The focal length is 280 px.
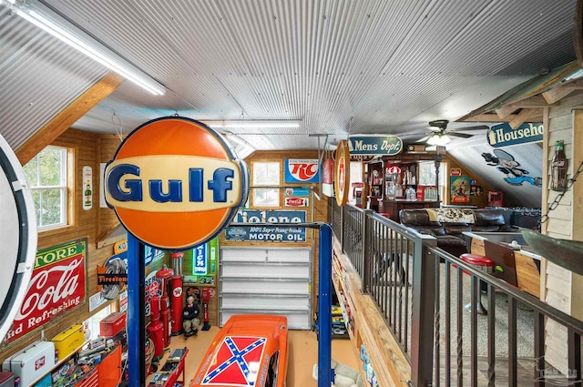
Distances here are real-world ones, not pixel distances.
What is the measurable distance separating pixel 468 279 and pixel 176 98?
5.45 meters

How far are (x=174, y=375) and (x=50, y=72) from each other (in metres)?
5.47

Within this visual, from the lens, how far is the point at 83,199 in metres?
5.93

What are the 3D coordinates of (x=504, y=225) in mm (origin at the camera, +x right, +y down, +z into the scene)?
(5616, 842, 7457)

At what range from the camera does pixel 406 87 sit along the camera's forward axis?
11.5 feet

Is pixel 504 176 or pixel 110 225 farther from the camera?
pixel 504 176

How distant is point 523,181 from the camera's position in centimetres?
838

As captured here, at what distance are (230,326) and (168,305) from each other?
131 inches

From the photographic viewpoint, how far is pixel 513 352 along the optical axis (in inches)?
47.3

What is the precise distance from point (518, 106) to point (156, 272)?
9.48m

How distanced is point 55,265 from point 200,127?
17.3 ft

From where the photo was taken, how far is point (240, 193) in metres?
1.98

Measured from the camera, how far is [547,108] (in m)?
3.04

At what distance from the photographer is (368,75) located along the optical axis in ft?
10.2

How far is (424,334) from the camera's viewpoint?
1894 millimetres

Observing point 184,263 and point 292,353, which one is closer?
point 292,353

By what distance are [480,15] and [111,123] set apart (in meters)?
5.83

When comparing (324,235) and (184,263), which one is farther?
(184,263)

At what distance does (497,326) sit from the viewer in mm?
3307

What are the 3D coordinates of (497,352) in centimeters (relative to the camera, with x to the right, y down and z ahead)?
(203, 157, 278)

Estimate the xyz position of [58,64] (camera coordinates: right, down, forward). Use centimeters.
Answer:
(-203, -113, 247)

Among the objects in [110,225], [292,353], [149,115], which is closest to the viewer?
[149,115]

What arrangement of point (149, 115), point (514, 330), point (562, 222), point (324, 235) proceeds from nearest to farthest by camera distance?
point (514, 330)
point (324, 235)
point (562, 222)
point (149, 115)
